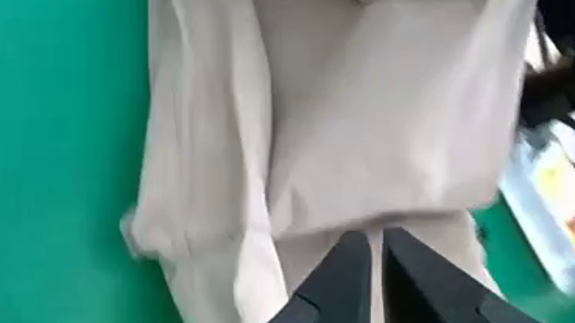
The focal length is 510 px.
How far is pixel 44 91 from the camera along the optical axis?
0.282m

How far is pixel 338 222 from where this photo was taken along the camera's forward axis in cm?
28.3

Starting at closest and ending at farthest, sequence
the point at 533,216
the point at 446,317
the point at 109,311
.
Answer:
the point at 446,317 → the point at 109,311 → the point at 533,216

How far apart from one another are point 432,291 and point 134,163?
252mm

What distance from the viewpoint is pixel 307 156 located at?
11.06 inches

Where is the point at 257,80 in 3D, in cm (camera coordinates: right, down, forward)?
(-1.6, -4.6, 29.2)

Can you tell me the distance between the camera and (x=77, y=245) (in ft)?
0.880

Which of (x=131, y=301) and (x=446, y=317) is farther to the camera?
(x=131, y=301)

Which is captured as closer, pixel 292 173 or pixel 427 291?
pixel 427 291

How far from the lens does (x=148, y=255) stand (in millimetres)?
276

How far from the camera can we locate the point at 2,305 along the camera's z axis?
24.2 centimetres

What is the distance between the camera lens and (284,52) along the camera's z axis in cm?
30.3

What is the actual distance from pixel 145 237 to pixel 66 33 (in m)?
0.129

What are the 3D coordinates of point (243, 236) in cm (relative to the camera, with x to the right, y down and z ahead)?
(-2.2, 3.8, 25.7)

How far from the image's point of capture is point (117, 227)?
282 mm

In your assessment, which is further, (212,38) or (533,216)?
(533,216)

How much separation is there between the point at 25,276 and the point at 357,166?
0.580 feet

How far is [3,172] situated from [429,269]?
0.244m

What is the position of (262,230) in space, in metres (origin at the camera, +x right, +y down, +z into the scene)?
(-0.013, 0.036, 0.262)

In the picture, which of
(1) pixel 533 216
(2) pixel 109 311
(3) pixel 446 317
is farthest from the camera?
(1) pixel 533 216

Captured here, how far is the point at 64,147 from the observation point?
280 mm

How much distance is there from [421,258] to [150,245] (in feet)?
0.670

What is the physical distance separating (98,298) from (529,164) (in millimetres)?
374
